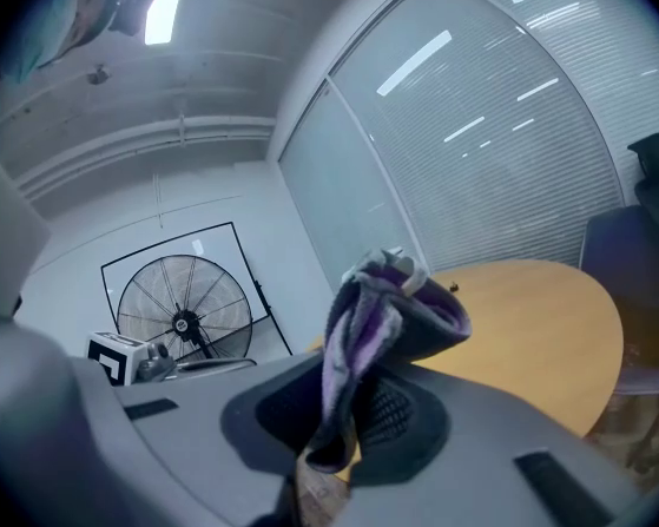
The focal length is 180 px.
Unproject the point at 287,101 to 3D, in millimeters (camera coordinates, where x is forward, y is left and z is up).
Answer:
(1438, 464, 1657)

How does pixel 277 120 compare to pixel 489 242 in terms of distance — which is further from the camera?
pixel 277 120

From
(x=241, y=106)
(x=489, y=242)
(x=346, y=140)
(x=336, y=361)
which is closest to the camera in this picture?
(x=336, y=361)

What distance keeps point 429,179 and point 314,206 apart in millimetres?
1083

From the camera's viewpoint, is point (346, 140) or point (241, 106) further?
point (241, 106)

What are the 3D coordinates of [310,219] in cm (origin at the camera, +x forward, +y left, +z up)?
(176.6, 19.3, 44.0)

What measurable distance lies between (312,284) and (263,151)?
1.85m

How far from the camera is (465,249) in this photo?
2.570 ft

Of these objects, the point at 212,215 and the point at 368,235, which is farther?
the point at 212,215

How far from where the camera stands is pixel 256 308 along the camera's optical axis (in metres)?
1.45

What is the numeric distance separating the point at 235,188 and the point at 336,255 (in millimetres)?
1386

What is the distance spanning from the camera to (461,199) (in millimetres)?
718

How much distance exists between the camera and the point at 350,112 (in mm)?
995

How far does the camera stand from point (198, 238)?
1305 mm

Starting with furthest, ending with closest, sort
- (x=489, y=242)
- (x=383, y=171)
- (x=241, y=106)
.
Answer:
(x=241, y=106) → (x=383, y=171) → (x=489, y=242)

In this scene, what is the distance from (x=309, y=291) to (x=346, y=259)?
567 mm

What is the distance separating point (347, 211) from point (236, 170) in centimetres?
153.4

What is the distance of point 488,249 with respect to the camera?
0.68 m

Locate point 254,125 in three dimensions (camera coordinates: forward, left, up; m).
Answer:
(1.639, 0.874, 1.547)

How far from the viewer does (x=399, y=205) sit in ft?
3.24

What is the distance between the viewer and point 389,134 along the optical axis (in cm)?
87.7

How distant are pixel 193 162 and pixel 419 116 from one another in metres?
2.29

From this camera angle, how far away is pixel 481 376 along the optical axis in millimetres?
227
